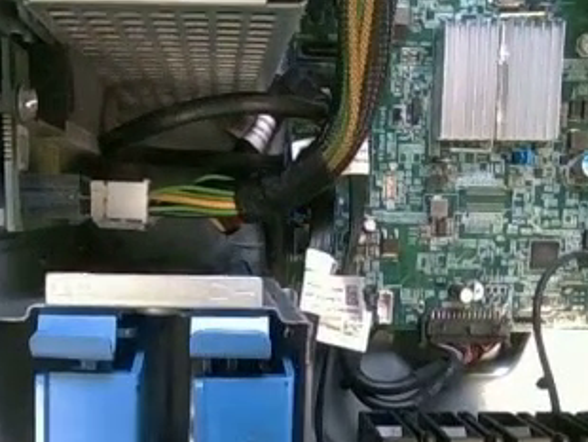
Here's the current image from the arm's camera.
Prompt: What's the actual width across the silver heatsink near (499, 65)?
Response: 4.4 centimetres

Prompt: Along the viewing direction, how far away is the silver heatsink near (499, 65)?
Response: 27.1 centimetres

